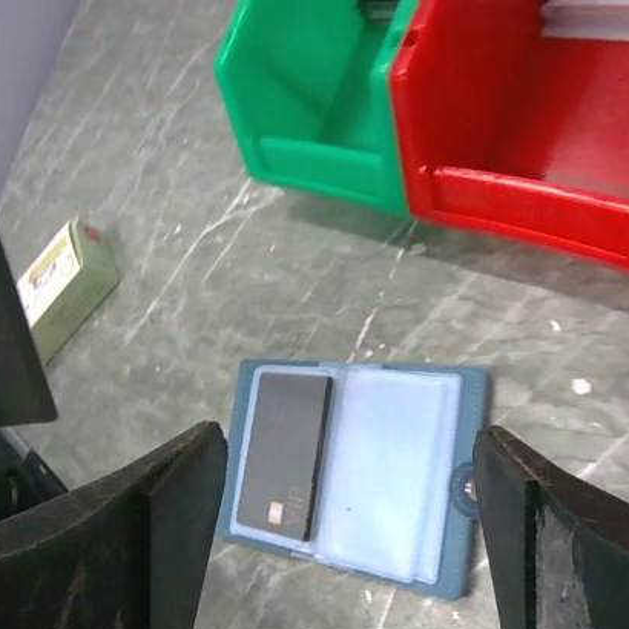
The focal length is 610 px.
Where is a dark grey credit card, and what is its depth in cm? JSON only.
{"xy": [276, 494], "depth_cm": 32.3}
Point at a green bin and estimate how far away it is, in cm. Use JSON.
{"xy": [304, 65], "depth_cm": 34.3}
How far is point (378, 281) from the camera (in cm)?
32.6
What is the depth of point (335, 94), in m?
0.36
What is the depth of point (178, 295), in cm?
41.9
